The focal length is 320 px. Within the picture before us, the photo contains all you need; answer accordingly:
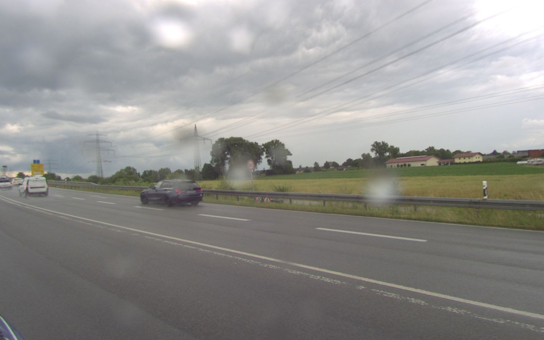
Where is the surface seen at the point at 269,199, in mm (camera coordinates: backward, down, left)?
(-17276, 1553, 171)

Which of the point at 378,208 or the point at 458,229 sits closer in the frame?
the point at 458,229

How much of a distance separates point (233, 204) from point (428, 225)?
10552 millimetres

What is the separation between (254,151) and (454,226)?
11.1 metres

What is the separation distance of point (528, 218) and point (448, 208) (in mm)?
2164

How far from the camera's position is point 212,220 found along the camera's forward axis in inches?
447

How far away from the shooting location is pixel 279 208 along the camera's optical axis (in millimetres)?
15409

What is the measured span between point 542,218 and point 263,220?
28.0 ft

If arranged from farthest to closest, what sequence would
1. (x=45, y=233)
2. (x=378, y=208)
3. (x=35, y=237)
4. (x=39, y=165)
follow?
(x=39, y=165)
(x=378, y=208)
(x=45, y=233)
(x=35, y=237)

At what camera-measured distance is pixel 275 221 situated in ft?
36.1

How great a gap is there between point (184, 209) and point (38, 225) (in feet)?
20.4

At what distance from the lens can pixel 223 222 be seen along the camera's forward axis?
11.1 m

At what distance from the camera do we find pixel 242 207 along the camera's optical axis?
1709 centimetres

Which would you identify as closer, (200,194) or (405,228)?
(405,228)

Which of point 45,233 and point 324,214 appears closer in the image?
point 45,233

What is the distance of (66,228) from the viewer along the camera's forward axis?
32.1ft

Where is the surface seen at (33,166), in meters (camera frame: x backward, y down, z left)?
(-71.58, -0.72, 54.62)

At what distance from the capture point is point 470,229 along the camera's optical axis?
350 inches

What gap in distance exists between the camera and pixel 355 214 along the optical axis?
12757mm

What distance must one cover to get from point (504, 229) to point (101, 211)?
15.7 meters

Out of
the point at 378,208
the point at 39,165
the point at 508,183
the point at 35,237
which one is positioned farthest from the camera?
the point at 39,165

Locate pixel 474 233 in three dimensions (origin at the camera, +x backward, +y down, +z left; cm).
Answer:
(-840, 160, -527)

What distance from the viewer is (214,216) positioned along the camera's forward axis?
1278 centimetres
